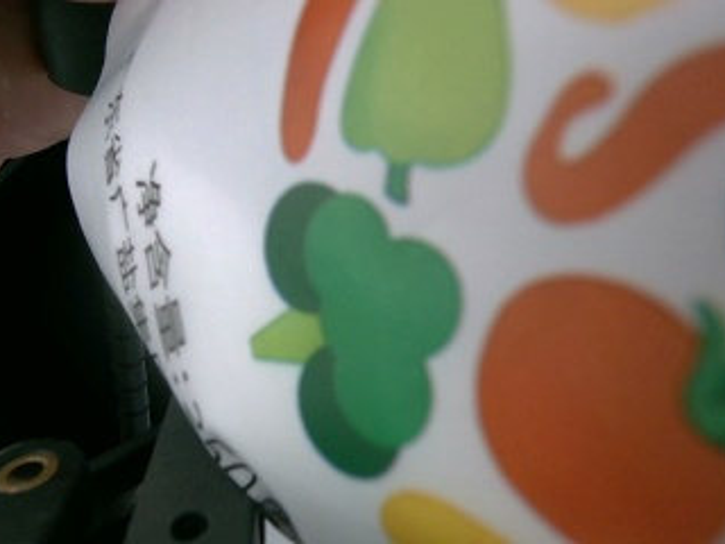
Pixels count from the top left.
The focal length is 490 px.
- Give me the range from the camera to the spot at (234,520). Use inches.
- 2.6 inches
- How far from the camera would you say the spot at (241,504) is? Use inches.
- 2.6 inches
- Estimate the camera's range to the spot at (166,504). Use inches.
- 2.6 inches
